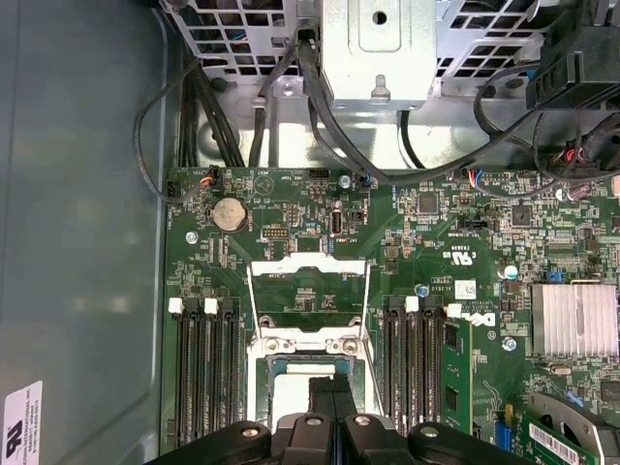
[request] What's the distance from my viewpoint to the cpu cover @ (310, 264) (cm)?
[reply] 23.3 cm.
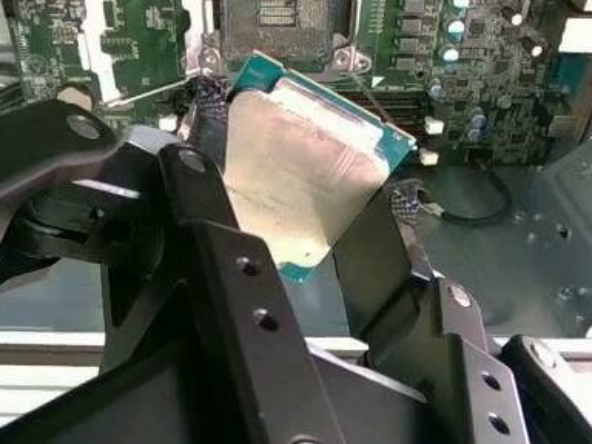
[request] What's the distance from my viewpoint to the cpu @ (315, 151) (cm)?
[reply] 14.1 cm.
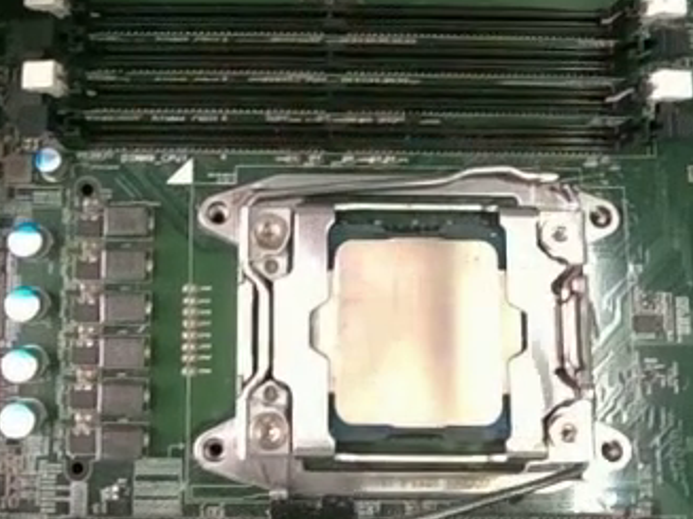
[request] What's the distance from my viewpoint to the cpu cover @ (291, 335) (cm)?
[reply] 19.7 cm.
